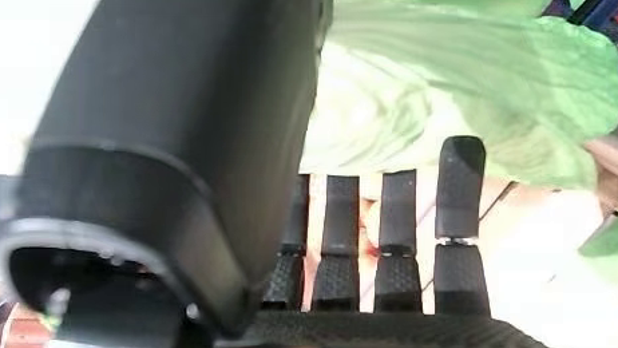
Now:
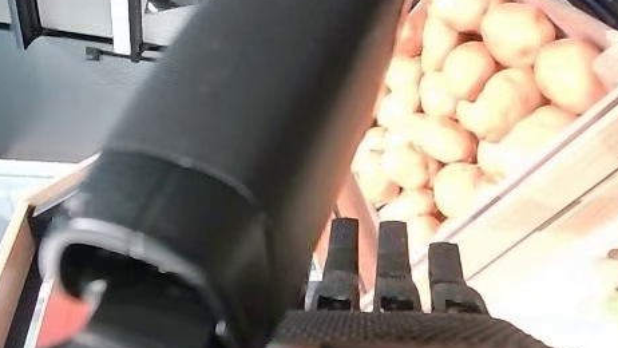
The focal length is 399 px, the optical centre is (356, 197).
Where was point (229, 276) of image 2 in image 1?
on the gripper
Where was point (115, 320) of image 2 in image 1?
on the gripper
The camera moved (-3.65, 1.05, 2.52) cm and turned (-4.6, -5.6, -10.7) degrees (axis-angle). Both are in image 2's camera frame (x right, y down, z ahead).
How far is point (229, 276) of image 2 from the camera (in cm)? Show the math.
Same point in image 1: it moves with the camera, so can't triangulate
Estimated depth: about 5.4 cm
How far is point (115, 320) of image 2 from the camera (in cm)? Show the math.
Same point in image 1: it moves with the camera, so can't triangulate
Estimated depth: about 4.9 cm
